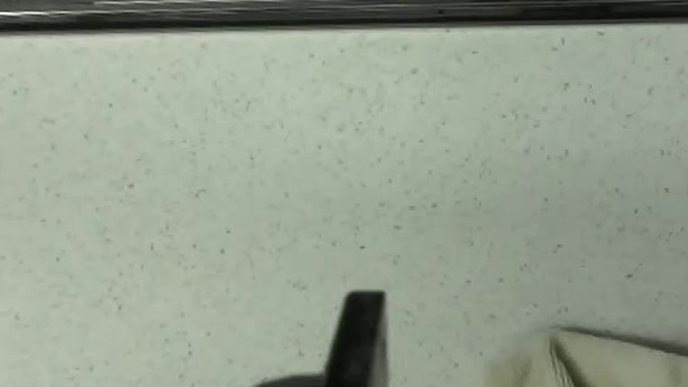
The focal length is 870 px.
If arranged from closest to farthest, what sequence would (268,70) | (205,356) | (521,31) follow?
(521,31), (268,70), (205,356)

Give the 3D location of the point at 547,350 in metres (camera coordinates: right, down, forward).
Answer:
(0.092, 0.071, 0.385)

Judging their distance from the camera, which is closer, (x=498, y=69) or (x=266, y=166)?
(x=498, y=69)

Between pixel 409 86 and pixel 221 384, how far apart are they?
17.8 centimetres

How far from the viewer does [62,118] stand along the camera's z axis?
0.421 m

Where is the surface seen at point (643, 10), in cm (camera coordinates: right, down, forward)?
(13.1, -8.0, 37.0)

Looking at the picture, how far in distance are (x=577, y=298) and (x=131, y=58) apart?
229 mm

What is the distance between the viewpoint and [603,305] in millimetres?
387

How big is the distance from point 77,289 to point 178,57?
5.07 inches

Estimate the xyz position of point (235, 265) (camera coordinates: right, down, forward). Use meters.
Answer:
(-0.051, 0.034, 0.423)

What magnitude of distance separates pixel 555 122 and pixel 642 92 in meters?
0.039

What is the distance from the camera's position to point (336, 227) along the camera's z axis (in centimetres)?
40.6

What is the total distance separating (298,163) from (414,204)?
5.6 cm

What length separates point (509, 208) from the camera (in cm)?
38.5

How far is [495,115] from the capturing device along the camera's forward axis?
37.6 cm

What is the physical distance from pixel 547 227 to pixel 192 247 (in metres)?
0.168

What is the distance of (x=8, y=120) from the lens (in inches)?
16.80

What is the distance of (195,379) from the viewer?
0.444 metres

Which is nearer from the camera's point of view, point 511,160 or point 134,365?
point 511,160

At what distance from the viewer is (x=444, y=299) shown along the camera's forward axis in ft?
1.325

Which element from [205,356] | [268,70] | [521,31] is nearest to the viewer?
[521,31]

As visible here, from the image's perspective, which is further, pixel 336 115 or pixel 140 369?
pixel 140 369

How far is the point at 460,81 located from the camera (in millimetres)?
375
